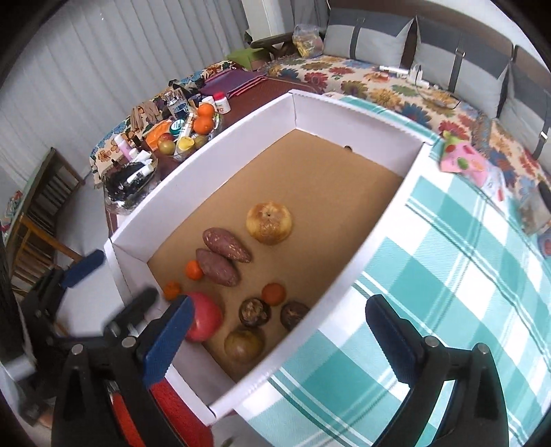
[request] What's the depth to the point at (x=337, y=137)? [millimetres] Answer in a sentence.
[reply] The point at (x=337, y=137) lies at roughly 395 millimetres from the camera.
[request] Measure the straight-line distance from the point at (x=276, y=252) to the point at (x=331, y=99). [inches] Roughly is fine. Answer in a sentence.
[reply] As the crow flies, the point at (x=276, y=252) to the point at (x=331, y=99) is 12 inches.
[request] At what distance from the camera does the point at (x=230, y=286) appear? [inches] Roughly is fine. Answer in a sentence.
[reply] The point at (x=230, y=286) sits 11 inches from the camera.
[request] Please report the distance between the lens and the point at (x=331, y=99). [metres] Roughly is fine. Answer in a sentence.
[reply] The point at (x=331, y=99) appears at a camera distance of 0.34 metres.
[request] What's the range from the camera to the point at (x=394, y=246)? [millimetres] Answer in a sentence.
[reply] In this image, the depth of the point at (x=394, y=246) is roughly 294 millimetres.
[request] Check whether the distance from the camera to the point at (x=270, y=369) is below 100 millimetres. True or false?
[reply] False.
